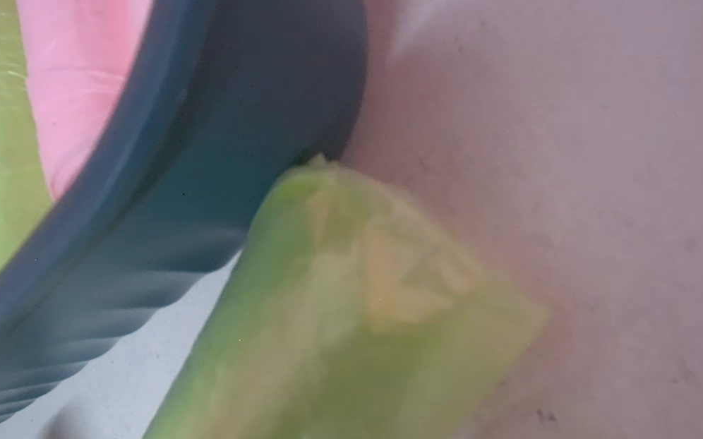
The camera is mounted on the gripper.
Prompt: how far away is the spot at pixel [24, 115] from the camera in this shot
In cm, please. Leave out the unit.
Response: 15.4

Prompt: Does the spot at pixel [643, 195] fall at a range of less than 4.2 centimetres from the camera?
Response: No

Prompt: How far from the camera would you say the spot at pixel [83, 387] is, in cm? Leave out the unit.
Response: 18.7

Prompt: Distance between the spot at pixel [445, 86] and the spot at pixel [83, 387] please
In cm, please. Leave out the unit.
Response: 18.1

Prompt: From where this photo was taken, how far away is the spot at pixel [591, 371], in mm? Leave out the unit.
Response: 96

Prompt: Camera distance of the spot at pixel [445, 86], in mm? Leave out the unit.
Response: 120

